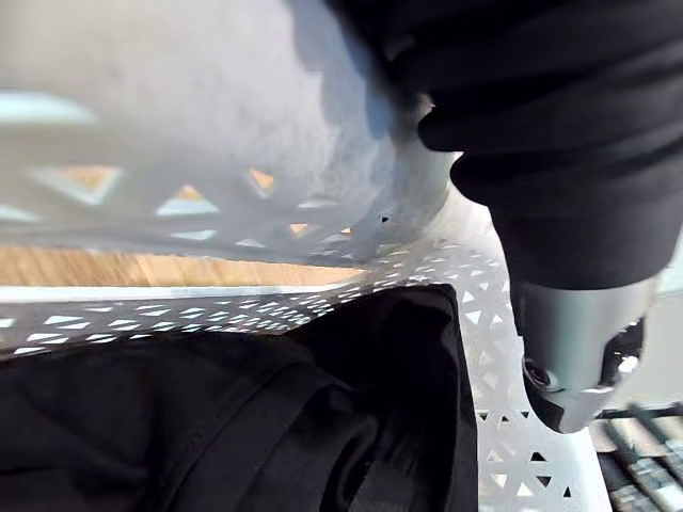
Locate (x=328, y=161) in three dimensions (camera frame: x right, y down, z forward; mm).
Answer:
(-4, -20, 61)

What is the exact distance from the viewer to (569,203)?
46 millimetres

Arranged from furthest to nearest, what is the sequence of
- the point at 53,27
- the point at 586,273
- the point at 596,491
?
the point at 596,491 > the point at 586,273 > the point at 53,27

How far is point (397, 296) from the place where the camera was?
16.0cm

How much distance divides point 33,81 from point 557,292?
79 millimetres

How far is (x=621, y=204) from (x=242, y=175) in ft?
0.19

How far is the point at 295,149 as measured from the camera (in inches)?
2.24

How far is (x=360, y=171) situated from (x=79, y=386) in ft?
0.24

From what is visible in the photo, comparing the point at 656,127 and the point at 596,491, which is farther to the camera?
the point at 596,491

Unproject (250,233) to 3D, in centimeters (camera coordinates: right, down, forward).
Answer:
(-1.9, -0.6, 6.1)

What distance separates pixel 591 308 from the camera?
0.06m

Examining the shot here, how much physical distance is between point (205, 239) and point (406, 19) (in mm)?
43

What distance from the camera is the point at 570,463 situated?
14.7 centimetres

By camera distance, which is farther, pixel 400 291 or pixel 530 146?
pixel 400 291

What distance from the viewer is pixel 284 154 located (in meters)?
0.06

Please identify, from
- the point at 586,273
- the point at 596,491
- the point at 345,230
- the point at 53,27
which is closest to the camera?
the point at 53,27

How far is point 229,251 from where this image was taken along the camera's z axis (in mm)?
63

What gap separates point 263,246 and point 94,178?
0.03 meters

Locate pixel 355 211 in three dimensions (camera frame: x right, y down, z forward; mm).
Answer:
(2, -14, 81)

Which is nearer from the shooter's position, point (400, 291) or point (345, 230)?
point (345, 230)

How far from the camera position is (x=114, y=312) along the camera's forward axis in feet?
0.23

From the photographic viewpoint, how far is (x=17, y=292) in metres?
0.04

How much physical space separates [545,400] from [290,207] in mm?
86
